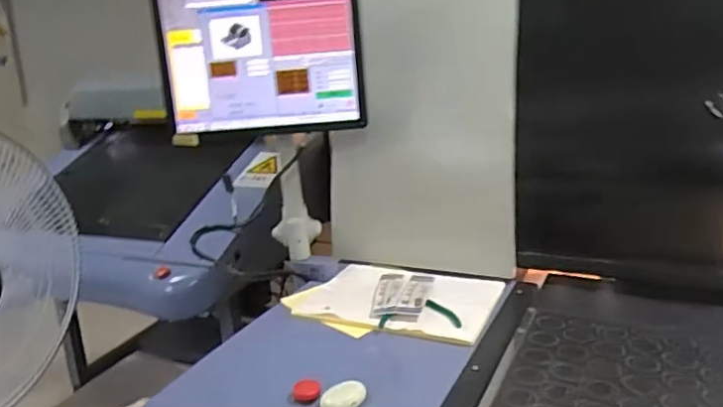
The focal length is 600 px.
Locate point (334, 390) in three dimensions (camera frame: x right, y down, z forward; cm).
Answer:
(-3.6, 25.2, 81.1)

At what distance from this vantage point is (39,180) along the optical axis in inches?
40.46

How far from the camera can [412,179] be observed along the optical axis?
1.160 metres

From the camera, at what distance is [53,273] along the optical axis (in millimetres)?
1051

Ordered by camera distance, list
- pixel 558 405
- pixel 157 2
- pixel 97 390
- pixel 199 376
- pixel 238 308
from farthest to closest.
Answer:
1. pixel 238 308
2. pixel 97 390
3. pixel 157 2
4. pixel 199 376
5. pixel 558 405

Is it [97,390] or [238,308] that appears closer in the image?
[97,390]

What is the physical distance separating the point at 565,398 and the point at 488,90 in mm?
564

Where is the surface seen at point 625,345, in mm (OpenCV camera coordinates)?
(371, 200, 850)

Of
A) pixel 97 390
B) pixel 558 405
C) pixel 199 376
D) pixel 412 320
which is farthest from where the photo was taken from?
pixel 97 390

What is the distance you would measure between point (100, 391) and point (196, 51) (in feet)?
2.560

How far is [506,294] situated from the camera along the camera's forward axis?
41.33 inches

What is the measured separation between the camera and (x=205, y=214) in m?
1.868

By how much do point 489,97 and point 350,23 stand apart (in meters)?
0.284

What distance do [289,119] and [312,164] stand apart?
142mm

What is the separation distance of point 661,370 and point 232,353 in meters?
0.595

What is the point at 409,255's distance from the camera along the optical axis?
1163 mm

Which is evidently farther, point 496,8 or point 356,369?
point 496,8

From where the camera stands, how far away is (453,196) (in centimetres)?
113.5

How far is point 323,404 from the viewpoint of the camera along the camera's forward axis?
0.793 metres

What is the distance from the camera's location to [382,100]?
115.2 centimetres

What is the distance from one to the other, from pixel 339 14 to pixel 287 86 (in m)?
0.160

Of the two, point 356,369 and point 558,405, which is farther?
point 356,369

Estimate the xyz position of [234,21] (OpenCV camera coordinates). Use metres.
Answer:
(-0.226, -0.325, 1.058)
